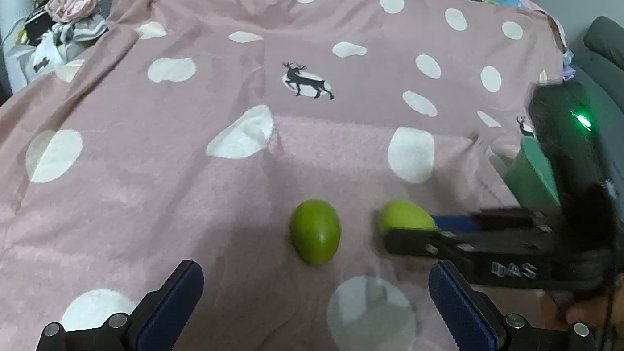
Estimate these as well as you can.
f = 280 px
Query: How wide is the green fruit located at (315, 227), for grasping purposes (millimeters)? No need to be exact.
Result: approximately 34 mm
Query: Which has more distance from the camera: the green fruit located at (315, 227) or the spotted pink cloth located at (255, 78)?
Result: the spotted pink cloth
